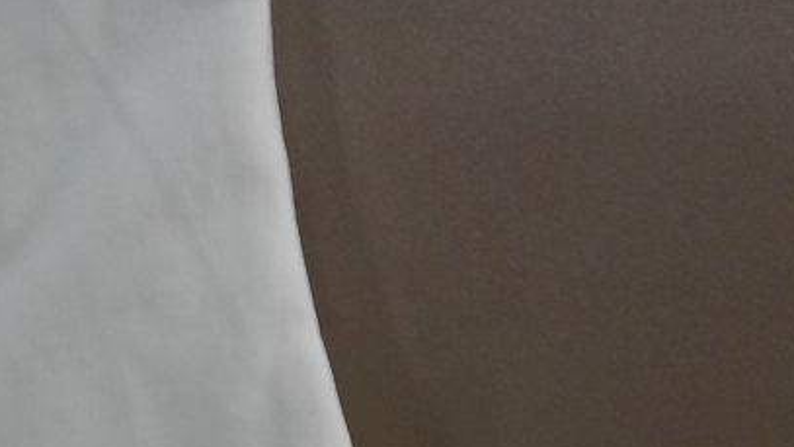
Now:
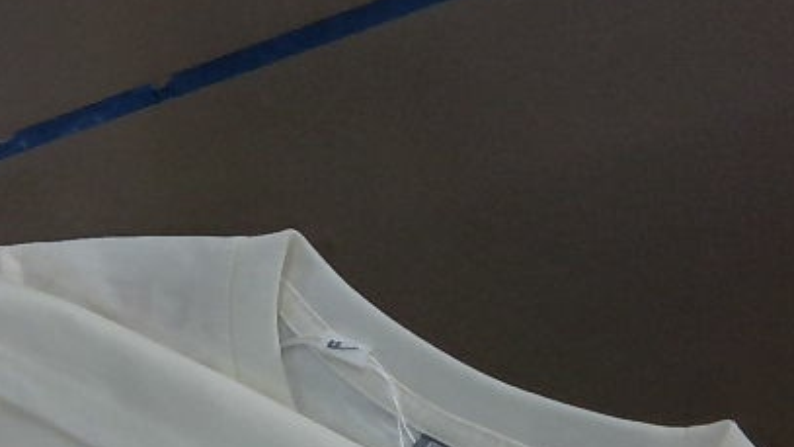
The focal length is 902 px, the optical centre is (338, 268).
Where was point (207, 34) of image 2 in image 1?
out of view
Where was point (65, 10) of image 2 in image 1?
out of view
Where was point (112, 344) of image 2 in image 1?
out of view
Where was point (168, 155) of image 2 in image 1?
out of view
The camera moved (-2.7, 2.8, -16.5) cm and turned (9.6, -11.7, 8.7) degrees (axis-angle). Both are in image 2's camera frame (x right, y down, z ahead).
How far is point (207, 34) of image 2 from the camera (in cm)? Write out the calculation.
Same point in image 1: out of view, so can't triangulate
Depth ≈ 36.9 cm
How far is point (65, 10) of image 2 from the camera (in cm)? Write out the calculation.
Same point in image 1: out of view, so can't triangulate
Depth ≈ 39.4 cm
